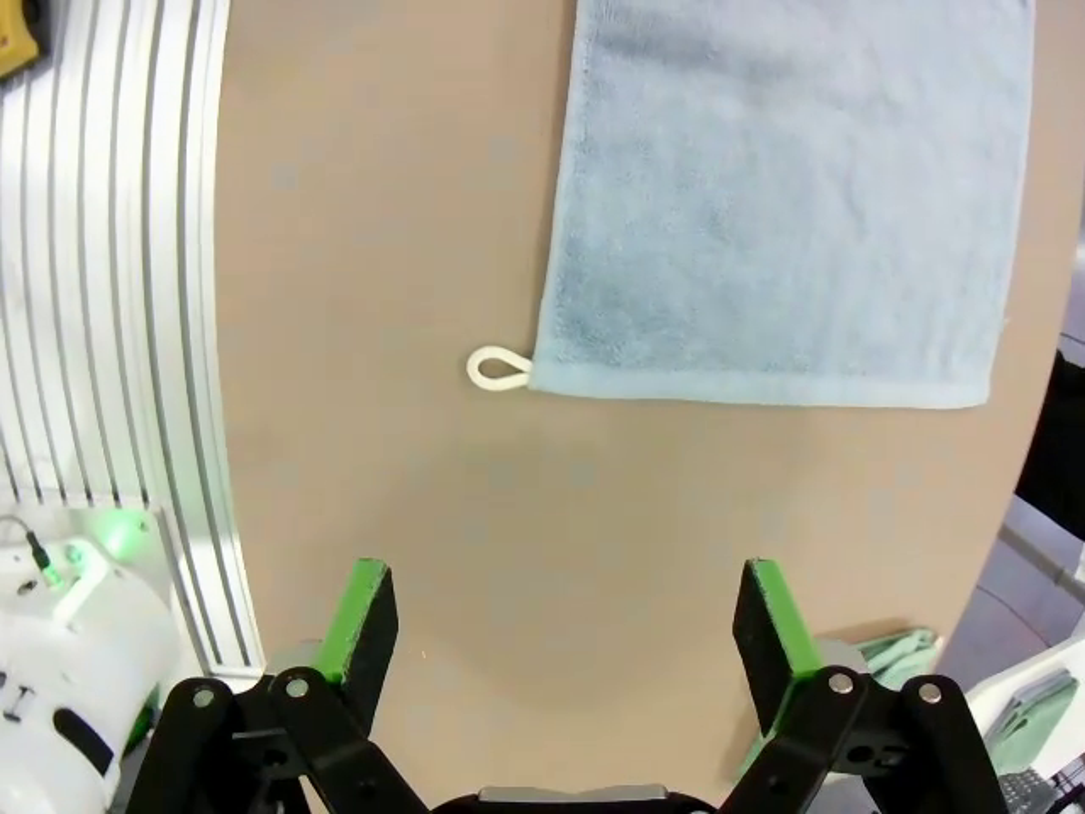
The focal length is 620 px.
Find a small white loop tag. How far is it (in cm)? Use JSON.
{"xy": [487, 355], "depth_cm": 30.2}
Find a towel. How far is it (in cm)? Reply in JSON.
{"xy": [789, 178], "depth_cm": 29.5}
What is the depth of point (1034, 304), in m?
0.362
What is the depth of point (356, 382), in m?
0.295
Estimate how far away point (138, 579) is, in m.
0.439
